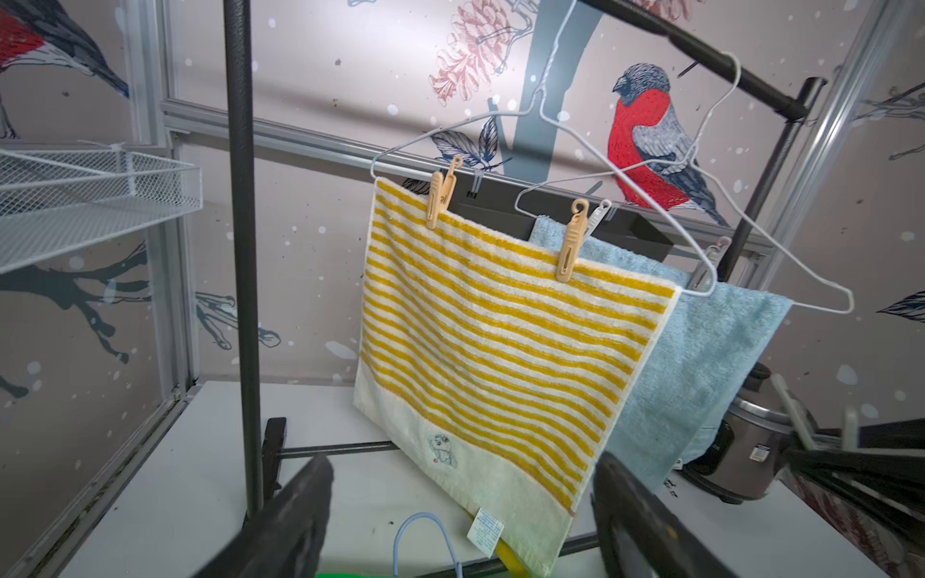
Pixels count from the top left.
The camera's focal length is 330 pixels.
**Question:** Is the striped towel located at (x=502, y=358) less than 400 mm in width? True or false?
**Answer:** True

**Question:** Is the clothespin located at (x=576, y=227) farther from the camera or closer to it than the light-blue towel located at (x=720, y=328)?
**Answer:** closer

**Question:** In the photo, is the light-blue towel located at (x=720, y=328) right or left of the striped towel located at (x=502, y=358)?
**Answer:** right

